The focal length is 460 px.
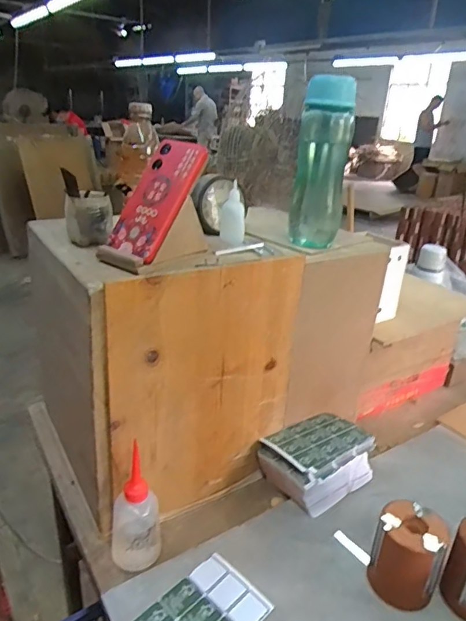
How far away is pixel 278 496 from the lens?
72.1 centimetres

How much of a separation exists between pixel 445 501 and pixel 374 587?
0.237 metres

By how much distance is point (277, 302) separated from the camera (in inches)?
24.97

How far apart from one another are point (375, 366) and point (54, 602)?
1070 mm

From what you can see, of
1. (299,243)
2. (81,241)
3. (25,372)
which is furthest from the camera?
(25,372)

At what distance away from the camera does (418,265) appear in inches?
46.93

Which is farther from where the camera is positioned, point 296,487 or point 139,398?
point 296,487

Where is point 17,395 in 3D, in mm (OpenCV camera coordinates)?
(-947, 372, 2031)

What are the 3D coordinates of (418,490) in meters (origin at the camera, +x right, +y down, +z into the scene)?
(0.298, 0.288, 0.744)

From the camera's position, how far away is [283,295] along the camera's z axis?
0.636 m

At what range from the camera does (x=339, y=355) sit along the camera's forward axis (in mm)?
754

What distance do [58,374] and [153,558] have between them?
161.6 centimetres

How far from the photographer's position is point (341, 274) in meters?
0.680

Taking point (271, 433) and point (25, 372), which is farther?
point (25, 372)

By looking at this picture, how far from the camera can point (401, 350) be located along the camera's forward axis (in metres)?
0.916

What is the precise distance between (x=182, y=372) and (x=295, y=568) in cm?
29.5

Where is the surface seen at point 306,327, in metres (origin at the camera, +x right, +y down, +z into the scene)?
(0.111, 0.026, 0.705)

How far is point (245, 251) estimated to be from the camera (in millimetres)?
669

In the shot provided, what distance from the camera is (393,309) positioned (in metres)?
0.886

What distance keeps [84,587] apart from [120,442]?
0.582 m

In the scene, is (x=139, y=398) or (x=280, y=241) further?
(x=280, y=241)

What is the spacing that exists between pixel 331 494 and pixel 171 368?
33.0cm

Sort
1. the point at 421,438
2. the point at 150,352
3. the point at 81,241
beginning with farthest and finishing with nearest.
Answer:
the point at 421,438 > the point at 81,241 > the point at 150,352
